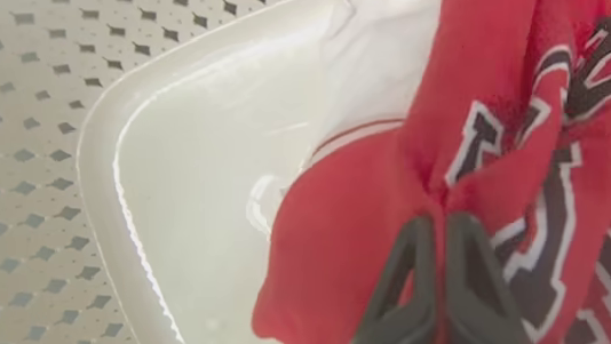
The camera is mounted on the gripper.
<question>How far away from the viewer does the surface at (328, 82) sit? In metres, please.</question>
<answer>~0.26 metres</answer>
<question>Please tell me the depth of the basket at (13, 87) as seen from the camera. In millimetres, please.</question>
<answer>~214 millimetres</answer>
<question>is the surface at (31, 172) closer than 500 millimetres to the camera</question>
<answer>yes</answer>
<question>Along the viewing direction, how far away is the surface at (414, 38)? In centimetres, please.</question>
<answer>~24 centimetres</answer>
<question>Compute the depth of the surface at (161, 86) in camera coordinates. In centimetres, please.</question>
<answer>~27 centimetres</answer>
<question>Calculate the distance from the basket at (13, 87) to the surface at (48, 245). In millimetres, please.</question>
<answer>~56 millimetres</answer>
